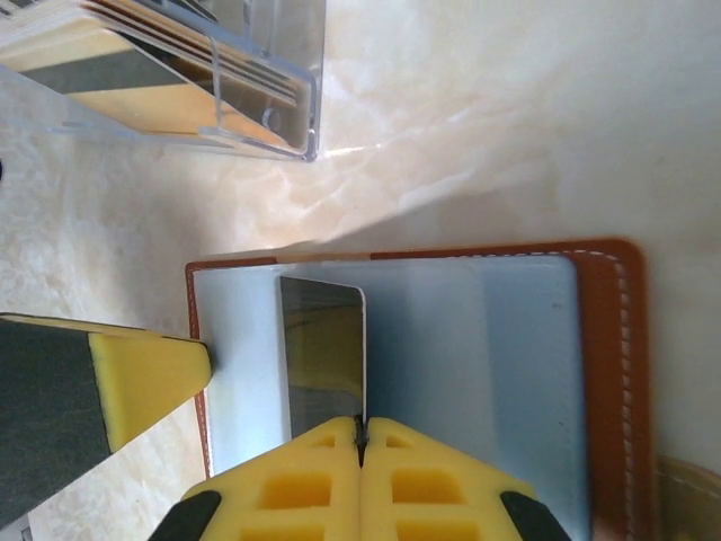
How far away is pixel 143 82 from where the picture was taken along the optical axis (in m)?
0.108

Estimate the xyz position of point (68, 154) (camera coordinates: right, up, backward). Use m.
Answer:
(-0.171, 0.071, -0.257)

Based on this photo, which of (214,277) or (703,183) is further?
(214,277)

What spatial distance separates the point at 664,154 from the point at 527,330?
39mm

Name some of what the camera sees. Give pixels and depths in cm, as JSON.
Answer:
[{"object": "dark card", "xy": [325, 355], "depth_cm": 12.4}]

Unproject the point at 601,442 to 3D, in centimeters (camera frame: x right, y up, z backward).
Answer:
(4.5, -3.2, -8.3)

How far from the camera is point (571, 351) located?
8.3 cm

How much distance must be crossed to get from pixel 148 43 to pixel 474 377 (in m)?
0.098

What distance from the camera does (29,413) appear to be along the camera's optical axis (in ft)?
0.394

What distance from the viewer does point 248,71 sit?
0.342 feet

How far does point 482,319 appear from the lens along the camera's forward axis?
0.311 ft

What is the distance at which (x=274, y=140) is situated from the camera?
0.122 meters

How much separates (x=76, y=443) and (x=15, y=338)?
0.110ft

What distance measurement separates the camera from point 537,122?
3.37 inches

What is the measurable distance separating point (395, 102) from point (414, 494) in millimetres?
84

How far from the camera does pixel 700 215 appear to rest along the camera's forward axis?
0.234 feet

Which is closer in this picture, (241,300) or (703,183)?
(703,183)

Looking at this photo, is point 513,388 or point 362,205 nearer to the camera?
point 513,388
